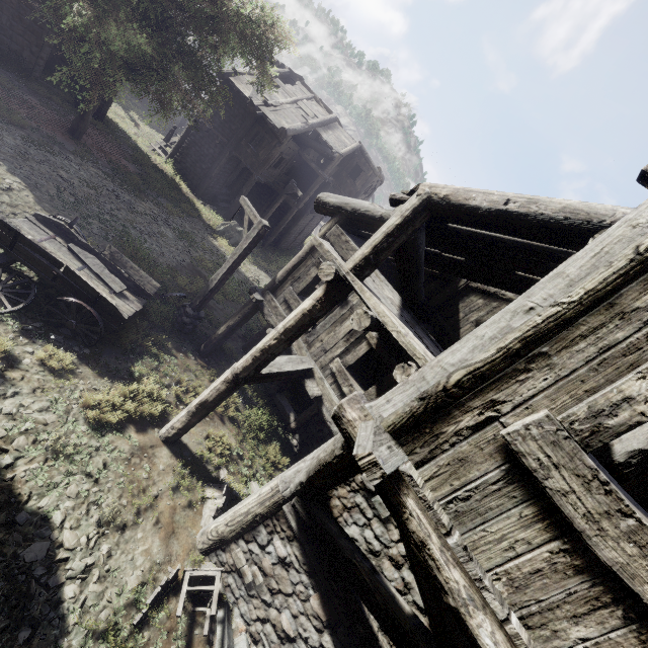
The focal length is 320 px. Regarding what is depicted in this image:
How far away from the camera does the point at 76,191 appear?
11.4 metres

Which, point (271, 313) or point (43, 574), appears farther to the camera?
point (271, 313)

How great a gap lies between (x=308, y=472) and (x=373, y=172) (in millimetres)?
23265

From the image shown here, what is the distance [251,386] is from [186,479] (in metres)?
4.46

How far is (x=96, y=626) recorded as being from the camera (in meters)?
4.28

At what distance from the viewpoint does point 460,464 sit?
2.22 metres

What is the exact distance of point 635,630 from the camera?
1.75m

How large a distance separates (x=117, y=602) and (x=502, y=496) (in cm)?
558

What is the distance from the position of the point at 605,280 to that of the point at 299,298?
283 inches

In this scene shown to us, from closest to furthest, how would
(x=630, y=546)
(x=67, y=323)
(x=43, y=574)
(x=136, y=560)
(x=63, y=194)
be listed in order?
(x=630, y=546)
(x=43, y=574)
(x=136, y=560)
(x=67, y=323)
(x=63, y=194)

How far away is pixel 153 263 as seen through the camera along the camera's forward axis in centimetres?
1170

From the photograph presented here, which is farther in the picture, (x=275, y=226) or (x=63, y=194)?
(x=275, y=226)

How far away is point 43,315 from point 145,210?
9211 mm

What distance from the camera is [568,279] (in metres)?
2.01

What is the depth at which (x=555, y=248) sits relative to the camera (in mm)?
5164

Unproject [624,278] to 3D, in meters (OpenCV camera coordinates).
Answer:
(1.74, -0.26, 1.88)

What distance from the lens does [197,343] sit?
10453mm

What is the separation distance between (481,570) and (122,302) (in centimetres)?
872

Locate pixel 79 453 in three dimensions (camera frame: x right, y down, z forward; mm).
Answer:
(-4207, 2221, 5574)

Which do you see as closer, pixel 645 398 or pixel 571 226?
pixel 645 398

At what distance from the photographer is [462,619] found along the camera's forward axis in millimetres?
2043

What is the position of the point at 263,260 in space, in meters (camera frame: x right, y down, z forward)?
(-4.17, -4.38, 22.41)

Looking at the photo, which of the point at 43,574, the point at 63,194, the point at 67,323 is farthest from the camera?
the point at 63,194
